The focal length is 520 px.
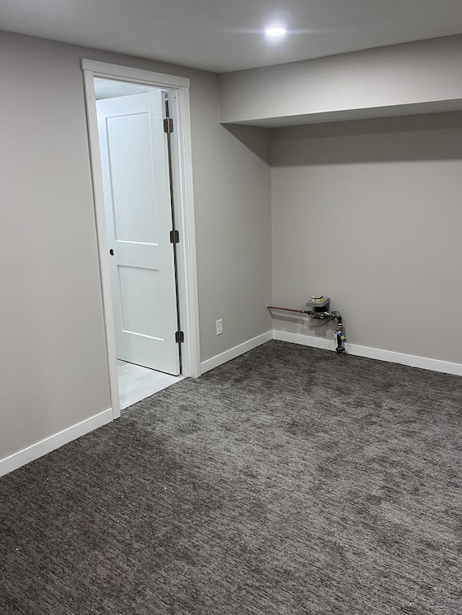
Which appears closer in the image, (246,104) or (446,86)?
(446,86)

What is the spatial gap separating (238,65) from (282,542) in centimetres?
290

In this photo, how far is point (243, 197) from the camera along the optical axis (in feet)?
13.9

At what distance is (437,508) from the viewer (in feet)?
8.01

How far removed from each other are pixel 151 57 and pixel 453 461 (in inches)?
115

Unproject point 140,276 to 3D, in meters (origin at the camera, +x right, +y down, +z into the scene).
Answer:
(-0.71, -0.24, 4.10)

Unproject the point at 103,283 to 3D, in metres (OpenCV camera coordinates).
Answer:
(-0.78, -0.15, 3.20)

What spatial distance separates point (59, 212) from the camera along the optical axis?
2.90m

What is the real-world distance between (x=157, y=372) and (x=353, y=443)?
174 centimetres

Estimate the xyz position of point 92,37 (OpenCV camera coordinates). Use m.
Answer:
(-0.71, -1.38, 2.63)

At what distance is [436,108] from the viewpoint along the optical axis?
3.31 m

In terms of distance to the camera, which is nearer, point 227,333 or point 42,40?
point 42,40

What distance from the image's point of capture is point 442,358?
3947 millimetres

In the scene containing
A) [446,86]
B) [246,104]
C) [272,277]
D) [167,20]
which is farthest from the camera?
[272,277]

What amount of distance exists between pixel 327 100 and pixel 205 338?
75.9 inches

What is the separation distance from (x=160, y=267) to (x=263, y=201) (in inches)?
45.8

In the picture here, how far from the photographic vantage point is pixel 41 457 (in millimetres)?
2972

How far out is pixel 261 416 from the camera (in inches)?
133

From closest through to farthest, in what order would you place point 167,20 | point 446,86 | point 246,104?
point 167,20 → point 446,86 → point 246,104

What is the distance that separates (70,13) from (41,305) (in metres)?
1.46

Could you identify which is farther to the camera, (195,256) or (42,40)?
(195,256)

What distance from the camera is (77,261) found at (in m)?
3.03

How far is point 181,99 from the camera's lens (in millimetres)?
3551
